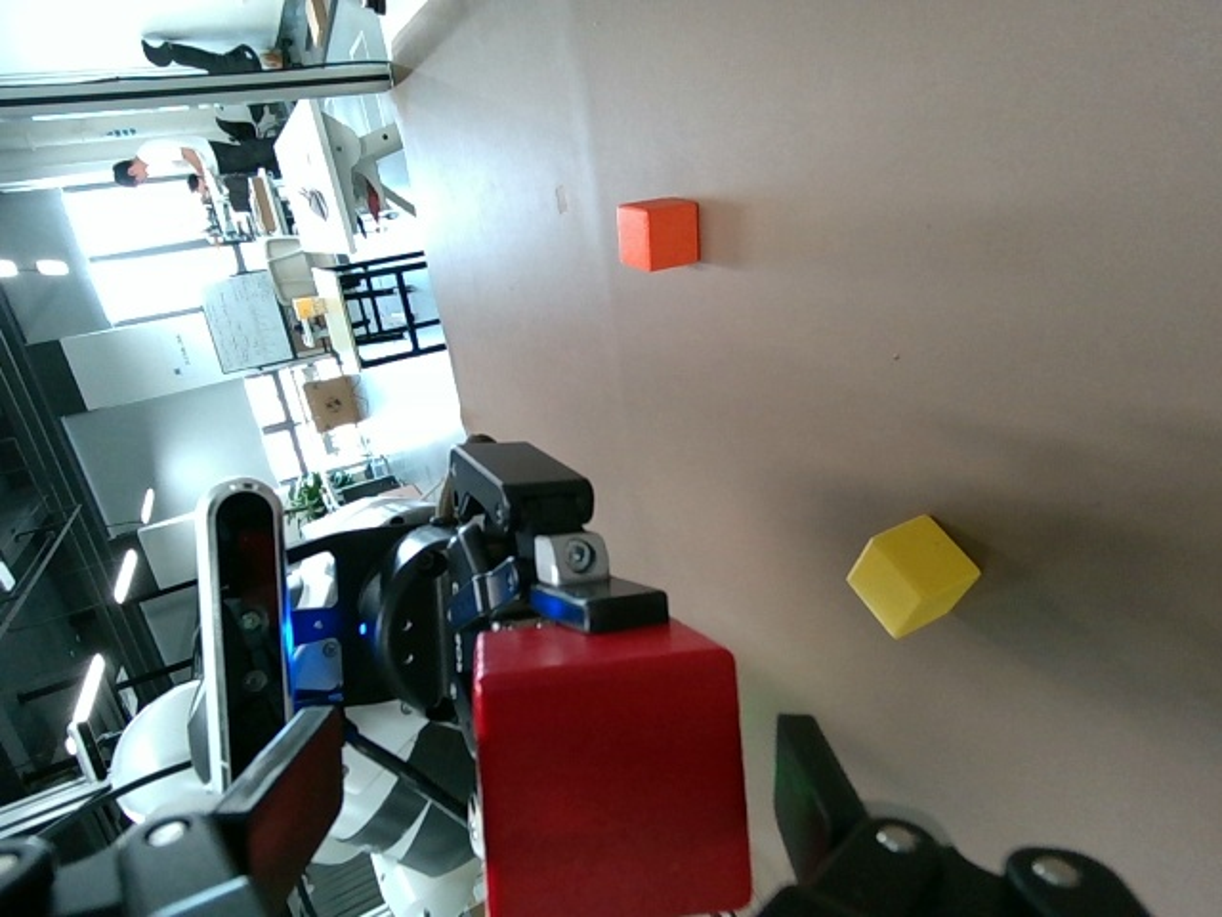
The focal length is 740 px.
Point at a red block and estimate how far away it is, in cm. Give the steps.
Position in the image: (608, 740)
Endpoints: (480, 781), (741, 762)
Apparent span = sqrt((741 - 480)**2 + (781 - 762)**2) = 262 px
Real span ~ 5.3 cm
Depth = focal length * real span / apparent span = 740 * 5.3 / 262 = 15.0 cm
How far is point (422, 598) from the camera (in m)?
0.26
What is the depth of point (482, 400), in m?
1.38
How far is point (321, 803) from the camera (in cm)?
14.0
